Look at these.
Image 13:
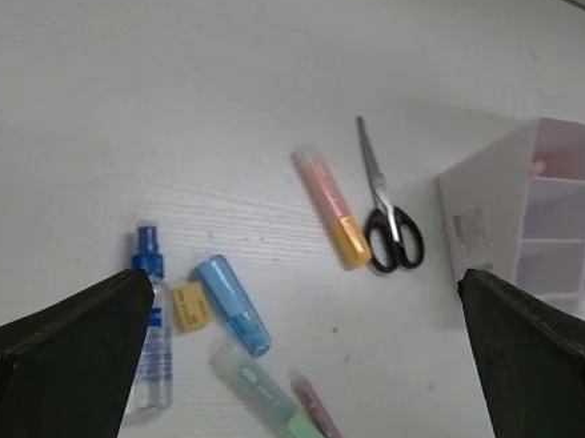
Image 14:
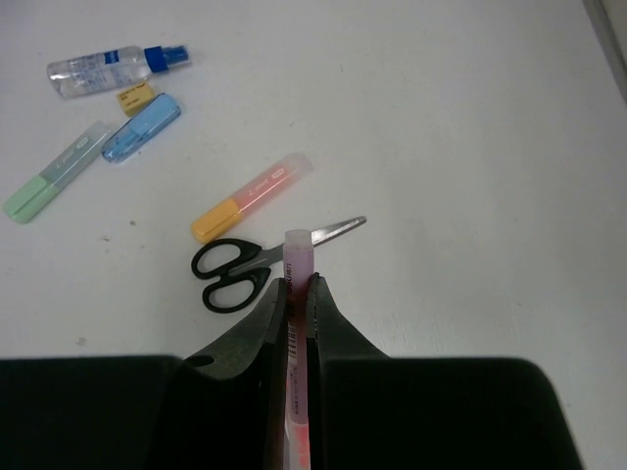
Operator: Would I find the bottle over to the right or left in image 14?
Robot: Left.
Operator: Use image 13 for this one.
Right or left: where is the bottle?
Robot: Left.
